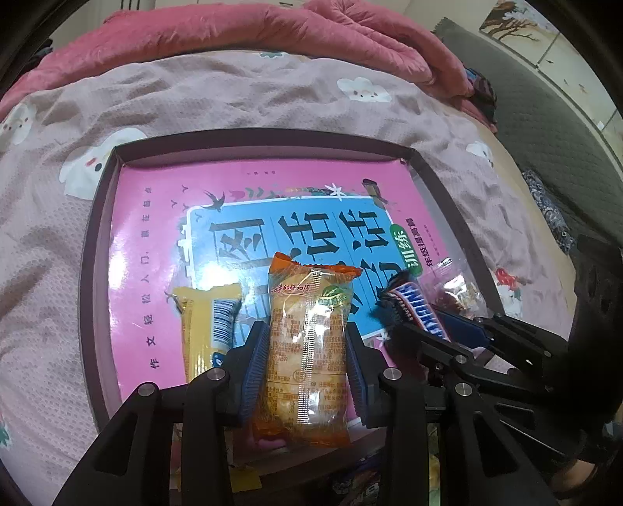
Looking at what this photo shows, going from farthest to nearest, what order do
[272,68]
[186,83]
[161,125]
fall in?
[272,68], [186,83], [161,125]

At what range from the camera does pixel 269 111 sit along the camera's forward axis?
21.2cm

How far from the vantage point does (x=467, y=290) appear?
155 mm

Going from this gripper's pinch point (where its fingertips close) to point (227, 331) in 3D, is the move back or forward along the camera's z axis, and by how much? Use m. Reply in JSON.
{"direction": "back", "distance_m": 0.021}

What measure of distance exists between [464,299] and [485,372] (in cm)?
8.0

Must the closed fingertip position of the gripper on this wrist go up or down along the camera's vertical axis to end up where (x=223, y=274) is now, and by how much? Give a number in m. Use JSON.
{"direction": "up", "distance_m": 0.030}

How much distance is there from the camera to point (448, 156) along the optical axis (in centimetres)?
29.6

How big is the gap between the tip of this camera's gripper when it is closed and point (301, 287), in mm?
25

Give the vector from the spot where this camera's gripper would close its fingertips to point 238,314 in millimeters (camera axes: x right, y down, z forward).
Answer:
(-39, -7, 3)

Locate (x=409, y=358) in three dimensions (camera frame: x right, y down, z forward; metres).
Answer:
(0.073, 0.065, 0.151)

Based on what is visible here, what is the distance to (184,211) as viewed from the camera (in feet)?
0.492

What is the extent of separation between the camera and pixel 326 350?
11.1cm

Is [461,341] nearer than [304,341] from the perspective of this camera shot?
No

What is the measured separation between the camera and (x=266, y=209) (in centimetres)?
17.1

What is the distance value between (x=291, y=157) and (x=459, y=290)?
0.593 ft

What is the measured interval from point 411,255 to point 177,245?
0.602ft

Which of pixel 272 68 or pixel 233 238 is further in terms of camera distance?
pixel 272 68

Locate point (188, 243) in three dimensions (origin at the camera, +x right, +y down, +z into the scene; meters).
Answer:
(-0.077, -0.015, 0.142)

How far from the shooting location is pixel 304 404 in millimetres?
95

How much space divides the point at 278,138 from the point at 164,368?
0.191m

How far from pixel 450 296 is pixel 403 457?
14.4cm

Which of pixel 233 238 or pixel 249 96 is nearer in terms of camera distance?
pixel 233 238

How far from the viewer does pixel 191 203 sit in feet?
0.505

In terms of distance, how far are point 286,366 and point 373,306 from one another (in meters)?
0.082

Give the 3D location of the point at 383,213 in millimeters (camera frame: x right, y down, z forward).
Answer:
(70, -49, 208)

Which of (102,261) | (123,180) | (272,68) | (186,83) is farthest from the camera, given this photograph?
(272,68)

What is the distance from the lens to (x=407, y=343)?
0.135 meters
